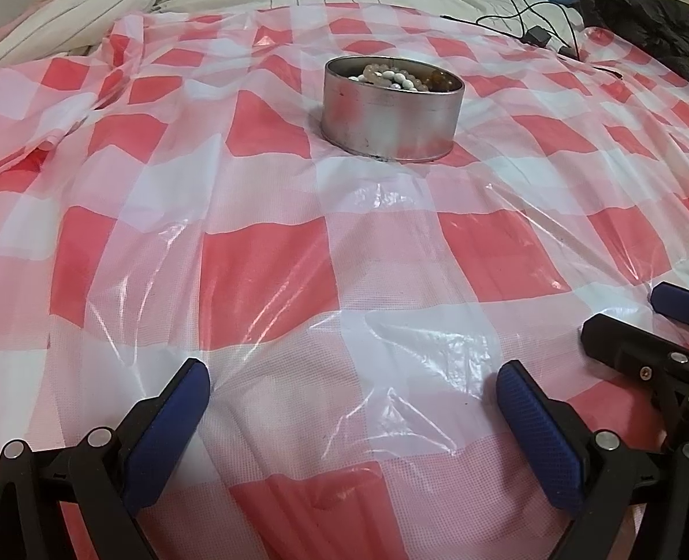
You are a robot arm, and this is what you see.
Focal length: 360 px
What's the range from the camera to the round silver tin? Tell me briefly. Looks like 19.1 centimetres.
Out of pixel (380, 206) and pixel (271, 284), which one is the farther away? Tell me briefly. Looks like pixel (380, 206).
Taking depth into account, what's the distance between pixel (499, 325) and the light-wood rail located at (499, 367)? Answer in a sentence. I can't tell, because I don't see any light-wood rail.
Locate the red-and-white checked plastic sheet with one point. (267, 258)
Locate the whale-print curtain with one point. I'd need a view that shows the whale-print curtain, and this one doesn't.
